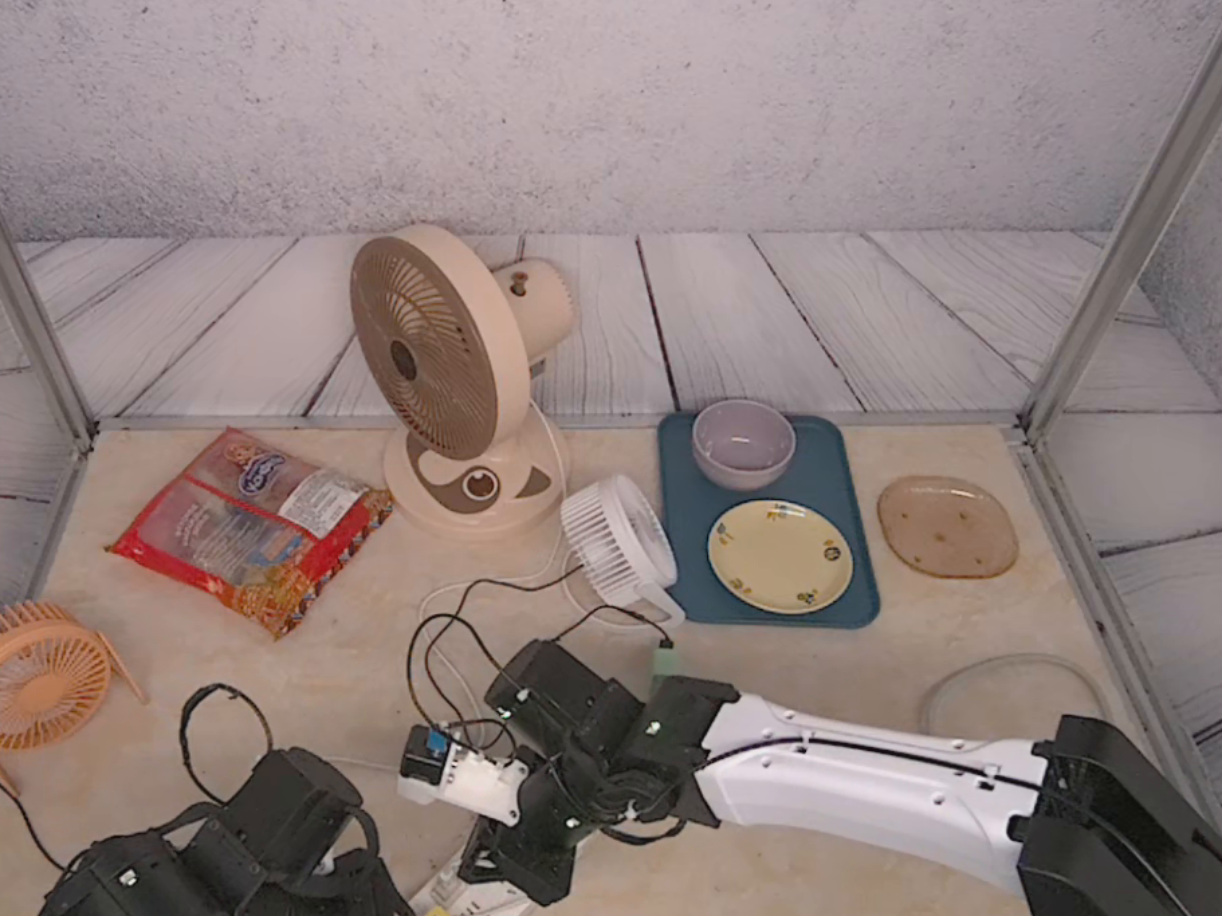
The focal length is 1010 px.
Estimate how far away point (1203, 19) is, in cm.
91.1
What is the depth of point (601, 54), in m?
0.94
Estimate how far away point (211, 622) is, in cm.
104.7
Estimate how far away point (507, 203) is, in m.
1.05
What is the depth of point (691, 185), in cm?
104.0
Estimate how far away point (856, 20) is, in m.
0.91
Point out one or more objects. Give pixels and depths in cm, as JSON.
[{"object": "small white fan", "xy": [619, 537], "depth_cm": 96.7}, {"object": "red snack bag", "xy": [263, 531], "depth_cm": 107.3}, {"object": "brown glass plate", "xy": [943, 527], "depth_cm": 112.9}, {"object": "teal tray", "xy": [798, 550], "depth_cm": 109.5}, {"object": "orange small fan", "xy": [28, 673], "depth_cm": 89.1}, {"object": "yellow round plate", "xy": [777, 557], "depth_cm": 109.3}]
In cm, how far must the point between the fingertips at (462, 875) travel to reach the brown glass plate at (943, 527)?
67.8
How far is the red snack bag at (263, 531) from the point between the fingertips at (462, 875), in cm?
44.5
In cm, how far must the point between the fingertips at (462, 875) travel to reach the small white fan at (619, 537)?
34.4
